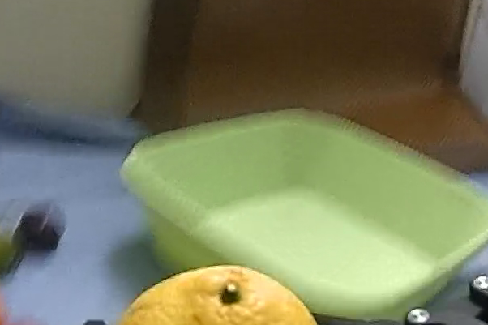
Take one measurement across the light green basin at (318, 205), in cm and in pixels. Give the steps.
Real size: about 19.1 cm
Opposite edges: (123, 160), (476, 256)
Apparent size = sqrt((476 - 123)^2 + (256 - 160)^2) = 366 px
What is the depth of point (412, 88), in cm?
61.0
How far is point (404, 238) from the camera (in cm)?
37.3
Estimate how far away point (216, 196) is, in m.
0.38
